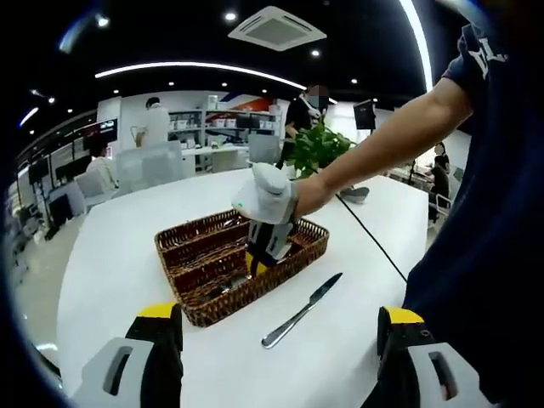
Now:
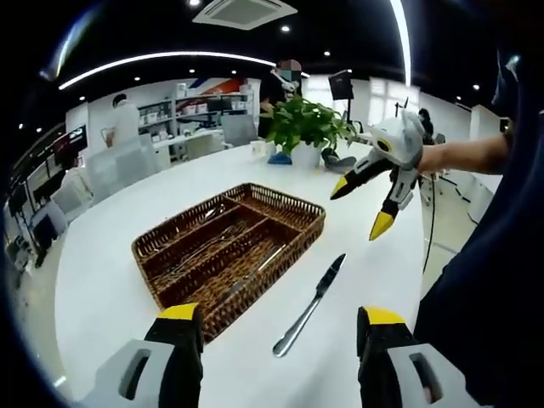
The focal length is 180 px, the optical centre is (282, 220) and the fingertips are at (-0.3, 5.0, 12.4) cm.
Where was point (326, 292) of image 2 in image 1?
[317, 302]
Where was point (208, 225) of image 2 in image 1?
[225, 232]
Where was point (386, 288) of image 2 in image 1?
[375, 306]
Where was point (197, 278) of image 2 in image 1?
[209, 273]
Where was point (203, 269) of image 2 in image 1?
[215, 266]
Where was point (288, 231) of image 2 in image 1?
[293, 246]
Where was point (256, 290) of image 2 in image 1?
[257, 289]
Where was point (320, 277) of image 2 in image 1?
[315, 289]
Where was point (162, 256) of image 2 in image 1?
[181, 250]
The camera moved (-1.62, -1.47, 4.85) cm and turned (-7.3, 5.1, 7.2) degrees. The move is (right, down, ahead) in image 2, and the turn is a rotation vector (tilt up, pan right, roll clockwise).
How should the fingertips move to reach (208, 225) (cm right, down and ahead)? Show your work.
Same point in image 1: (225, 232)
Lens distortion: small
Without the rotation = (225, 232) rotated by (7.3, -5.1, -7.2) degrees = (208, 217)
Disparity in y = 217 − 225 = -8 px, too small to triangulate
Depth ≈ 33.5 cm
Right of the camera ≈ -14.5 cm
Down from the camera ≈ 1.1 cm
From the fingertips = (right, down, depth) − fingertips = (-14.5, 1.1, 33.5) − (-0.3, 5.0, 12.4) = (-14.2, -3.9, 21.1) cm
Would closing now pinch that exact spot? no
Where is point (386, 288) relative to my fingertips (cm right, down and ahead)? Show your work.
Same point in image 1: (375, 306)
Lens distortion: significant, but it mostly cancels in the depth
Without the rotation = (375, 306) rotated by (7.3, -5.1, -7.2) degrees = (360, 266)
Disparity in x = 360 − 386 = -26 px
Pixels from centre = 360 − 282 = 78 px
Depth = (focal length × move right − pixels from centre × move ahead) ÷ disparity = (180 × (-1.62) − 78 × 4.85) ÷ (-26) = (-291.6 − 378.3) ÷ (-26) = -669.9 ÷ (-26) = 25.8 cm
Right of the camera ≈ 18.1 cm
Down from the camera ≈ 11.9 cm
From the fingertips = (right, down, depth) − fingertips = (18.1, 11.9, 25.8) − (-0.3, 5.0, 12.4) = (18.4, 6.9, 13.4) cm
Would closing now pinch that exact spot? no
